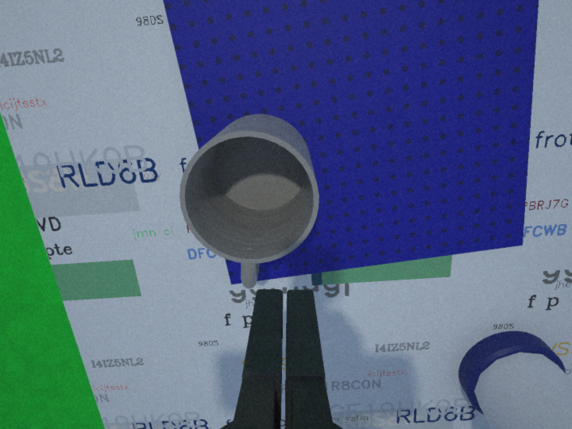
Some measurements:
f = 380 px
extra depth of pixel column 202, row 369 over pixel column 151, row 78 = 95 mm
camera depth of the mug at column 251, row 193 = 304 mm
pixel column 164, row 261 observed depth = 334 mm
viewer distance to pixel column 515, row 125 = 287 mm
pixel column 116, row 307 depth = 351 mm
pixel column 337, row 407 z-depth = 391 mm
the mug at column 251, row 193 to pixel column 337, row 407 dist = 249 mm
